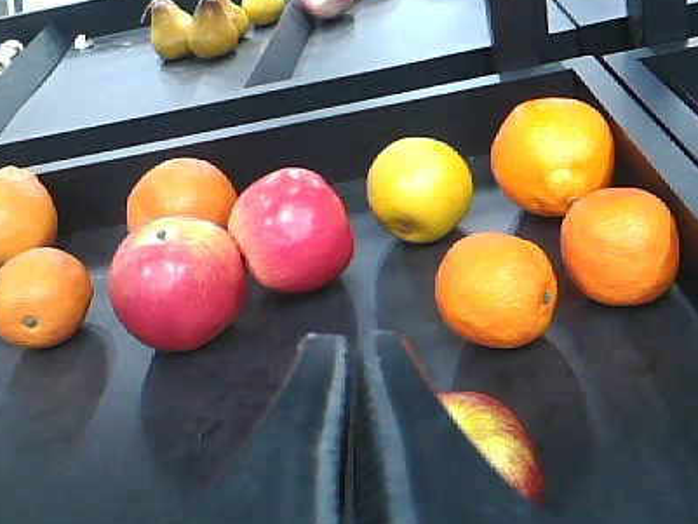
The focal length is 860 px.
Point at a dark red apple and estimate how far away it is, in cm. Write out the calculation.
Position in the image: (178, 270)
Edge pixels: (110, 283), (244, 283)
Span in pixels = 244 - 110 = 134 px
Real span ≈ 9.2 cm
Depth = focal length · real span / span in pixels = 860 · 9.2 / 134 = 59.0 cm
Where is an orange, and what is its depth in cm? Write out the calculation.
Position in the image: (495, 279)
Edge pixels: (436, 289), (556, 289)
Span in pixels = 556 - 436 = 120 px
Real span ≈ 7.3 cm
Depth = focal length · real span / span in pixels = 860 · 7.3 / 120 = 52.3 cm
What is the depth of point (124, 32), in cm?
159.6
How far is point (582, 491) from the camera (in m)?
0.435
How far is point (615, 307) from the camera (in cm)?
56.2
